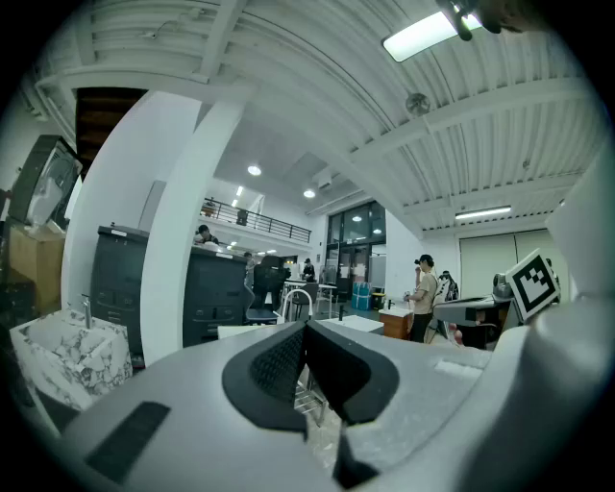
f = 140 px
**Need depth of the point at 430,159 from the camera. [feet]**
~4.7 ft

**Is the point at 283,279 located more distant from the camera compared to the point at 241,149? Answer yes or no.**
no

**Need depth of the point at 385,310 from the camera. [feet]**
~6.9 ft

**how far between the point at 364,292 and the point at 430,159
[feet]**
~12.5 ft

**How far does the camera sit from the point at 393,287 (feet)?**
~13.9 ft

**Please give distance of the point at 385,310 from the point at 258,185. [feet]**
~20.8 ft

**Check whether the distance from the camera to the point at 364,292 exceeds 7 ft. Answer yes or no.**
yes

